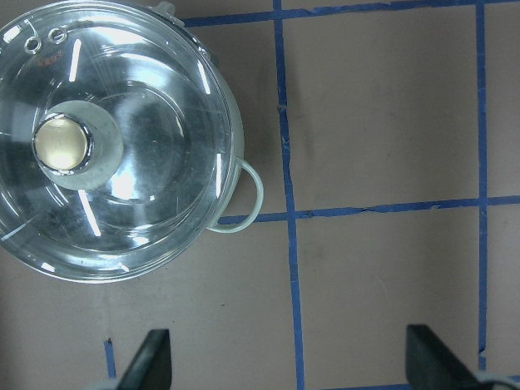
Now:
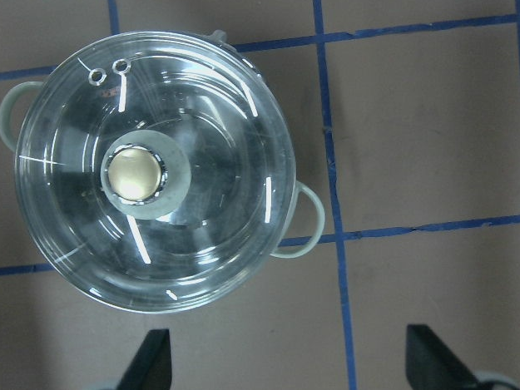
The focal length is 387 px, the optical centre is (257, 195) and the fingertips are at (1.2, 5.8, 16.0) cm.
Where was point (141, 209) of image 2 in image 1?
[73, 180]
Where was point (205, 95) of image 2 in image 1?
[153, 68]
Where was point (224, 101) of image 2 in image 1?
[169, 75]
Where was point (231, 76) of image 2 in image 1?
[173, 50]
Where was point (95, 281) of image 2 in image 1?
[43, 255]
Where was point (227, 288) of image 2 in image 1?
[164, 260]
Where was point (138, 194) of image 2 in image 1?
[65, 164]
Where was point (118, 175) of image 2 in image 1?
[45, 144]
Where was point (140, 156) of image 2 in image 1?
[67, 126]
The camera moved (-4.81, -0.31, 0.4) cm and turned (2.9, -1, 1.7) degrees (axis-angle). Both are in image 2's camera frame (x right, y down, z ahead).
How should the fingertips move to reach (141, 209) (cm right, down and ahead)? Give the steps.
Same point in image 1: (73, 180)
Lens distortion: small
Corrected for the turn = (73, 180) rotated by (-2.9, 1, -1.7) degrees = (81, 205)
Parallax in x = 81 - 141 = -60 px
Pixels from centre = 81 - 257 = -176 px
Depth = (focal length × move right - pixels from centre × move ahead) / parallax = (387 × (-4.81) - (-176) × 0.4) / (-60) = (-1861.47 - (-70.4)) / (-60) = -1791.07 / (-60) = 29.9 cm
Right of the camera = (x - centre x) × depth / focal length = (141 - 257) × 29.9 / 387 = -9.0 cm
Down from the camera = (y - centre y) × depth / focal length = (209 - 195) × 29.9 / 387 = 1.1 cm
Offset = (right, down, depth) - fingertips = (-9.0, 1.1, 29.9) - (1.2, 5.8, 16.0) = (-10.2, -4.7, 13.9) cm
If I closed now, would that point be between the fingertips? no
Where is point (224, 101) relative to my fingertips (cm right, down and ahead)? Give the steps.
Same point in image 1: (169, 75)
Lens distortion: small
Corrected for the turn = (169, 75) rotated by (-2.9, 1, -1.7) degrees = (174, 99)
Parallax in x = 174 - 224 = -50 px
Pixels from centre = 174 - 257 = -83 px
Depth = (focal length × move right - pixels from centre × move ahead) / parallax = (387 × (-4.81) - (-83) × 0.4) / (-50) = (-1861.47 - (-33.2)) / (-50) = -1828.27 / (-50) = 36.6 cm
Right of the camera = (x - centre x) × depth / focal length = (224 - 257) × 36.6 / 387 = -3.1 cm
Down from the camera = (y - centre y) × depth / focal length = (101 - 195) × 36.6 / 387 = -8.9 cm
Offset = (right, down, depth) - fingertips = (-3.1, -8.9, 36.6) - (1.2, 5.8, 16.0) = (-4.3, -14.7, 20.6) cm
If I closed now, would that point be between the fingertips? no
